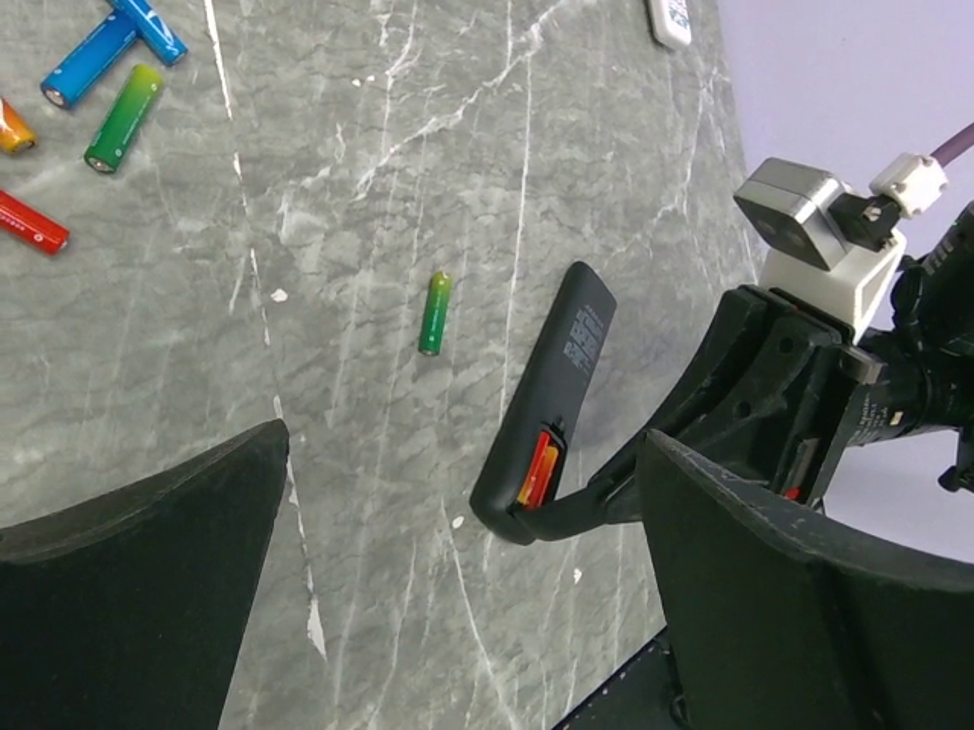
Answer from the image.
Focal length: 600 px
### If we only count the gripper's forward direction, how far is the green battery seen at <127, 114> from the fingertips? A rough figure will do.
About 5 inches along the axis.

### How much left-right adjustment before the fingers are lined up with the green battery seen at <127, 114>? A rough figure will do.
Maybe 5 inches to the left.

